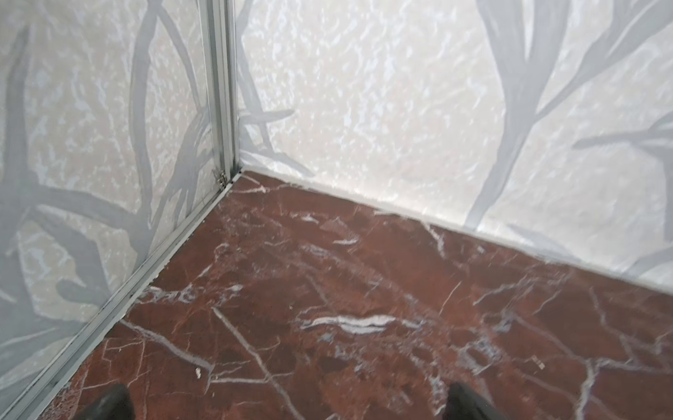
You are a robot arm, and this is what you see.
Prompt: What's the distance between point (x=171, y=8) and point (x=266, y=414)? Report lengths in meters. Answer in a sentence.
Response: The distance is about 0.402 m.

Prompt: Depth reading at point (x=171, y=8)? Report lengths in meters. Tell me briefly.
Response: Close to 0.341 m.

Prompt: Which of these is closer to the viewer: point (x=266, y=414) or point (x=344, y=60)? Answer in a sentence.
Response: That would be point (x=266, y=414).

Prompt: Point (x=241, y=41) and point (x=45, y=304): which one is nearer to the camera? Tell me briefly.
Response: Closer: point (x=45, y=304)

Prompt: Let me know the depth of point (x=209, y=238). Report lengths in meters. Tell me briefly.
Response: 0.377 m.

Prompt: What distance separates point (x=290, y=34) from the camera? Report lengths in meters. Tell me briefly.
Response: 0.413 m or so.

Prompt: Point (x=209, y=238) and point (x=344, y=60): distance? Report lengths in meters. Tell me briefly.
Response: Roughly 0.272 m.

